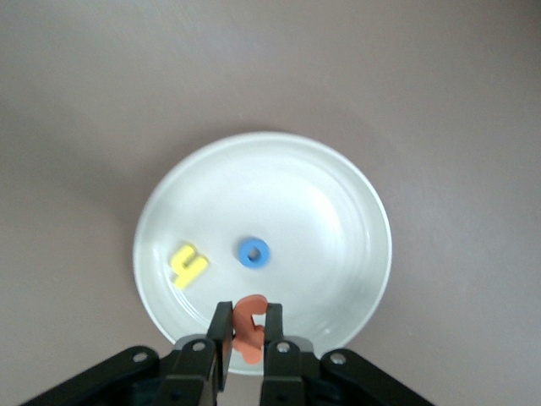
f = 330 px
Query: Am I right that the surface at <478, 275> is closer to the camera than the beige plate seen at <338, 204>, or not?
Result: No
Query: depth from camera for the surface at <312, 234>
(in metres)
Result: 0.271 m
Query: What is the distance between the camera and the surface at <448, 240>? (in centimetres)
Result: 29.4 cm
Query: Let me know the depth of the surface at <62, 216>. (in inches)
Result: 9.9 in
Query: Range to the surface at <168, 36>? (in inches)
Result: 9.1 in
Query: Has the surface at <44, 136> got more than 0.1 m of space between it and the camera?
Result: Yes
